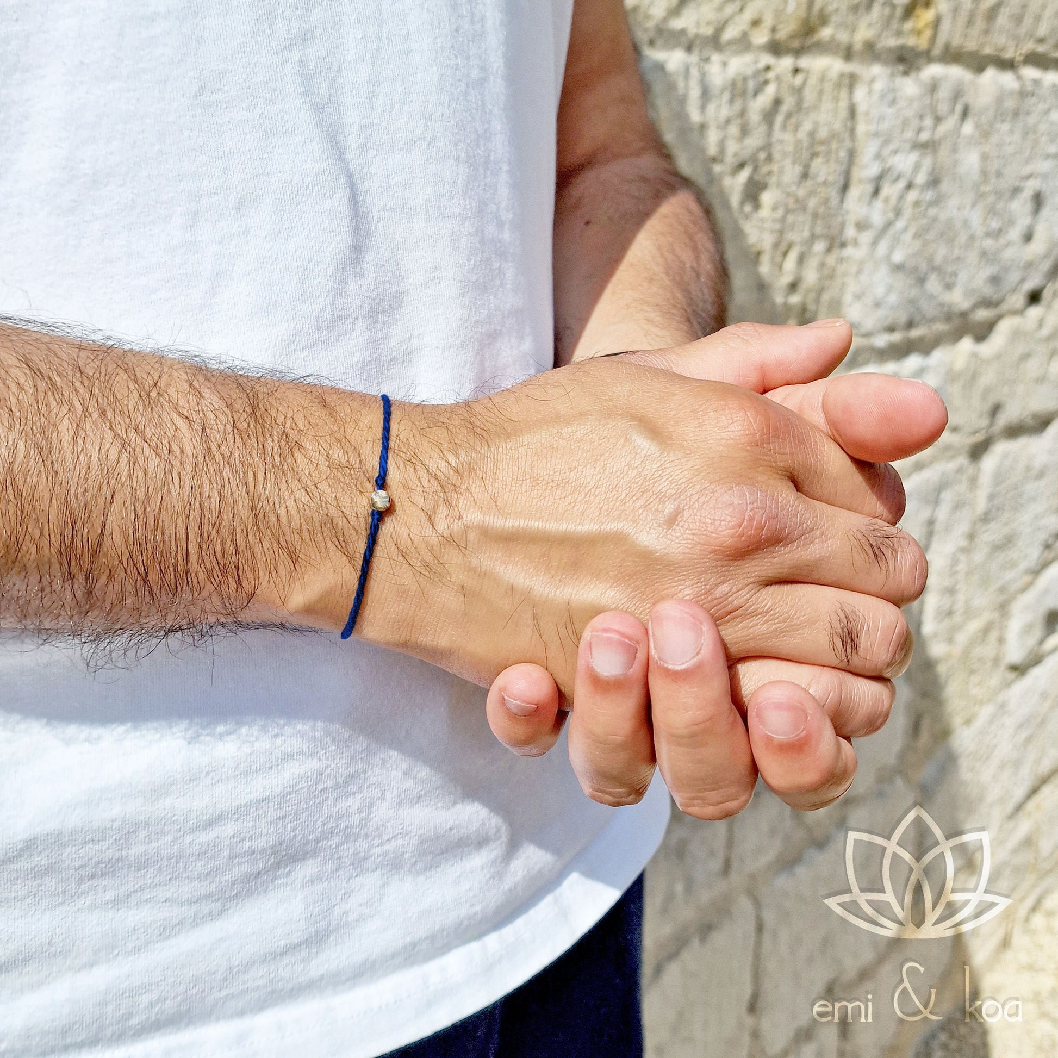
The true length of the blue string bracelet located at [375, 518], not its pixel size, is 62 millimeters.
